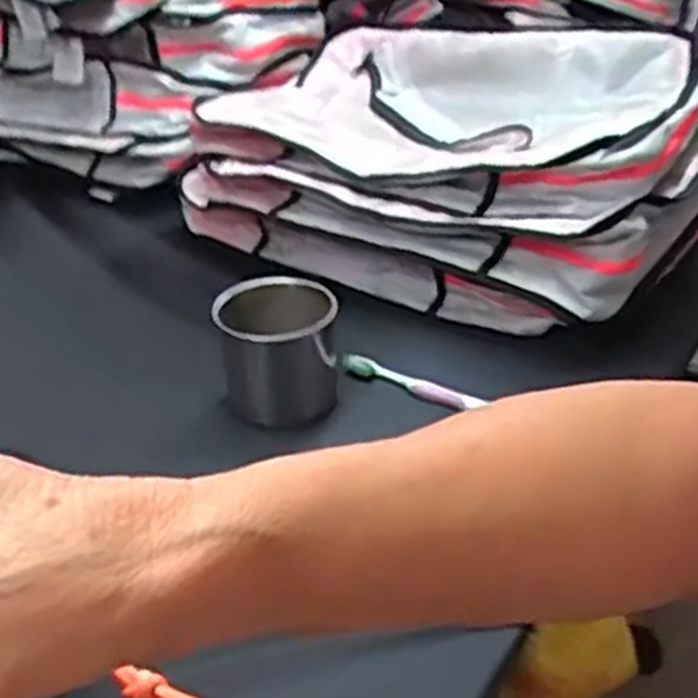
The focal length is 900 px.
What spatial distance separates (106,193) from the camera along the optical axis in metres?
1.187

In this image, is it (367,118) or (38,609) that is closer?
(38,609)

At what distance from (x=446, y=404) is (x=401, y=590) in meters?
0.528

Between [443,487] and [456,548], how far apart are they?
17mm

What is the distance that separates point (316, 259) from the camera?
0.970 meters

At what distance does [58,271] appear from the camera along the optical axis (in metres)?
1.017

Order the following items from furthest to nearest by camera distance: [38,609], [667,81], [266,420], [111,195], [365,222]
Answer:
1. [111,195]
2. [667,81]
3. [365,222]
4. [266,420]
5. [38,609]

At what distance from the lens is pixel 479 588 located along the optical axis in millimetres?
267

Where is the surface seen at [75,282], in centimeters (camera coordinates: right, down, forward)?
(-30.5, -7.4, 99.8)

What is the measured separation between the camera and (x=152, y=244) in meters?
1.055

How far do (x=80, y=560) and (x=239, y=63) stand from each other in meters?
1.053

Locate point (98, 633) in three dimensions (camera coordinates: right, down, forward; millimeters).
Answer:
(-55, 63, 194)

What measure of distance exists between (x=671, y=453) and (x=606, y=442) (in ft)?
0.079

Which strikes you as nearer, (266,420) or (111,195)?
(266,420)

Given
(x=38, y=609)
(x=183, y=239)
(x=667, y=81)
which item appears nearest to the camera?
(x=38, y=609)

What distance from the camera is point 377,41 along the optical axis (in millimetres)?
1138

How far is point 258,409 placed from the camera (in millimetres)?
746

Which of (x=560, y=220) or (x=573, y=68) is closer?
(x=560, y=220)

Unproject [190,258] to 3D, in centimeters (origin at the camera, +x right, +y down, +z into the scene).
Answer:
(-18.3, -10.4, 103.3)

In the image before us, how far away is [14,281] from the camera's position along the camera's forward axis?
1.027 metres

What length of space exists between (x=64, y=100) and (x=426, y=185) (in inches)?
23.13

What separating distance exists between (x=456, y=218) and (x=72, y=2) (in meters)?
0.570

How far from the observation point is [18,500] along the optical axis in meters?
0.200
